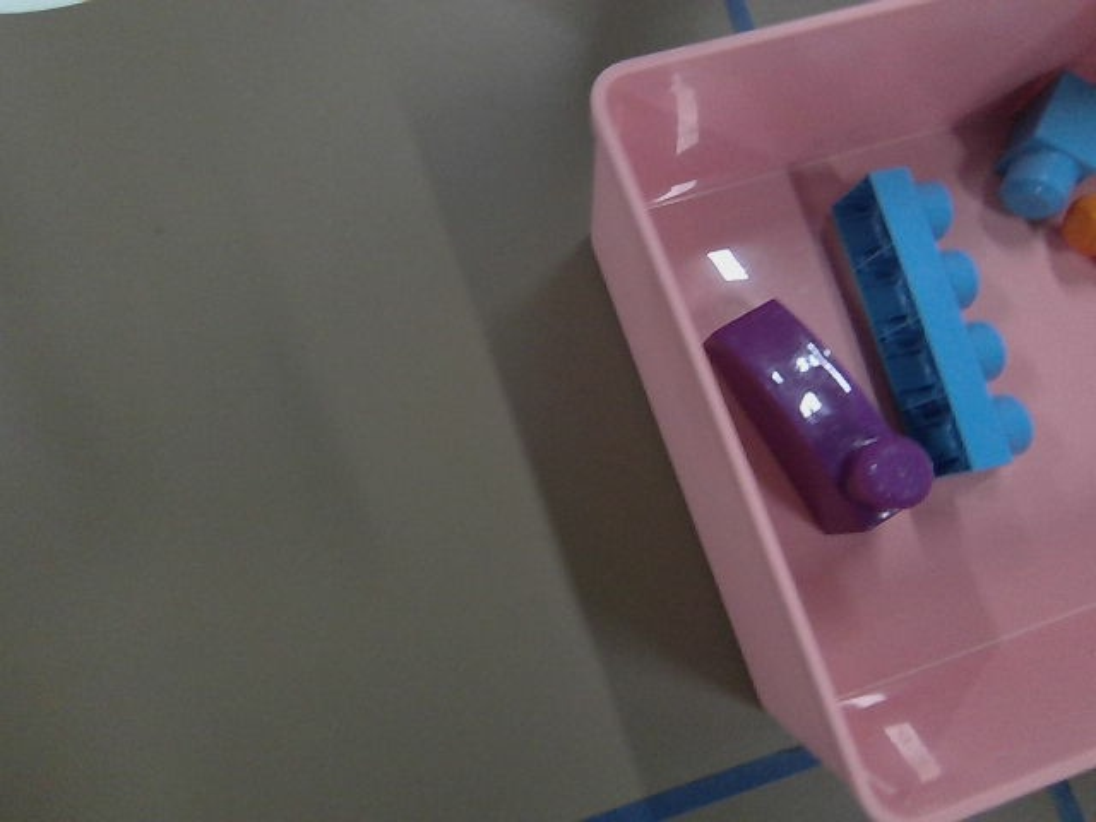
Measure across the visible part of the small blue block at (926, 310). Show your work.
Actual span: about 12.5 cm
Endpoints: (876, 174), (984, 468)
Span in the image = sqrt((984 - 876)^2 + (468 - 174)^2) = 313 px
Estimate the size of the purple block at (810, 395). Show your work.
Actual span: about 9.4 cm
Endpoints: (753, 310), (891, 516)
Span in the image = sqrt((891 - 753)^2 + (516 - 310)^2) = 248 px
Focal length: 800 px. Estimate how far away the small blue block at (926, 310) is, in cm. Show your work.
Depth = focal length * actual span / span in the image = 800 * 12.5 / 313 = 31.9 cm
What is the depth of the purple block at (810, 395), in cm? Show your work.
Depth = focal length * actual span / span in the image = 800 * 9.4 / 248 = 30.3 cm
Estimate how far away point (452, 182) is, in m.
0.349
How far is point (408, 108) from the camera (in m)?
0.354
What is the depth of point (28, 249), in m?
0.332
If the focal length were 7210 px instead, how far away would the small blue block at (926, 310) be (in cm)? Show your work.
Depth = focal length * actual span / span in the image = 7210 * 12.5 / 313 = 287.9 cm
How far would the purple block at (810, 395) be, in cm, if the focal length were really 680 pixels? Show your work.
Depth = focal length * actual span / span in the image = 680 * 9.4 / 248 = 25.8 cm
